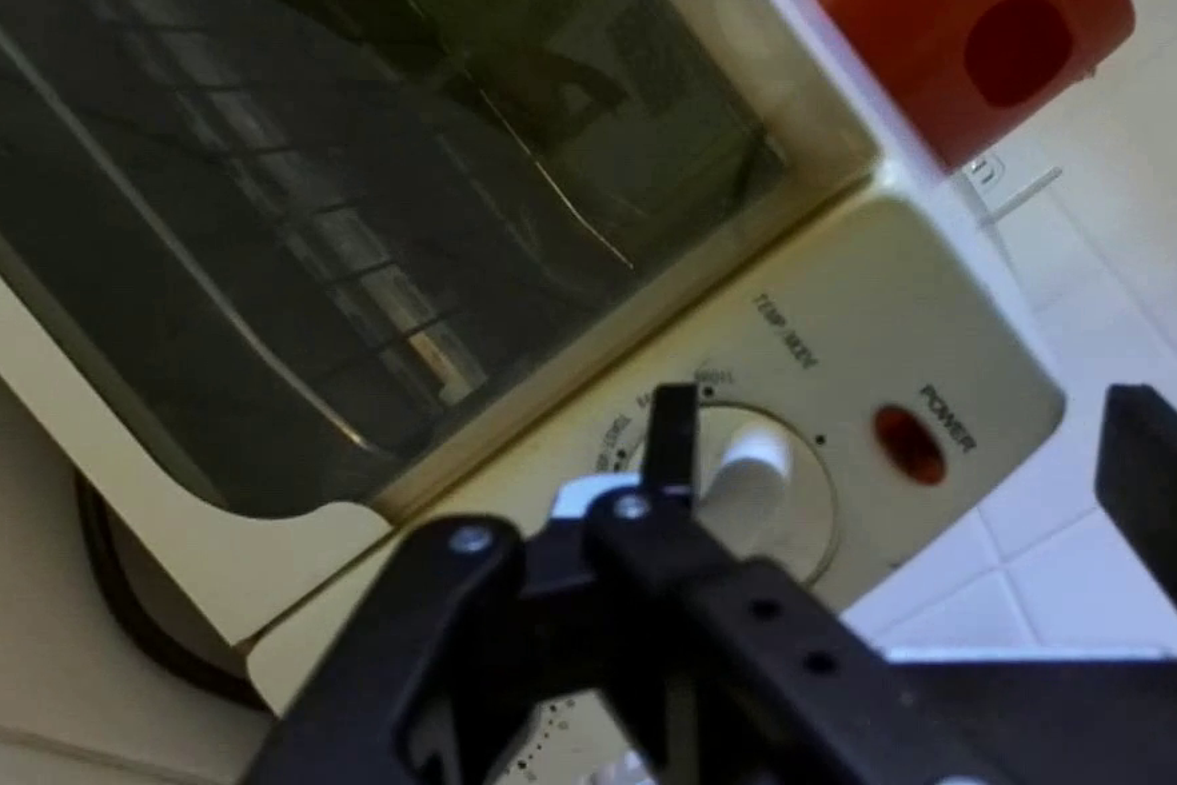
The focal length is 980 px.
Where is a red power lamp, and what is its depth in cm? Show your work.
Pixel: (910, 445)
Opposite edges: (880, 407), (938, 484)
Apparent size = sqrt((938 - 880)**2 + (484 - 407)**2) = 96 px
Real size ~ 1.7 cm
Depth = focal length * real size / apparent size = 980 * 1.7 / 96 = 17.4 cm
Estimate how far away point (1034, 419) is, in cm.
17.2
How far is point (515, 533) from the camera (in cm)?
11.5
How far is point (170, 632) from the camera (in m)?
0.226
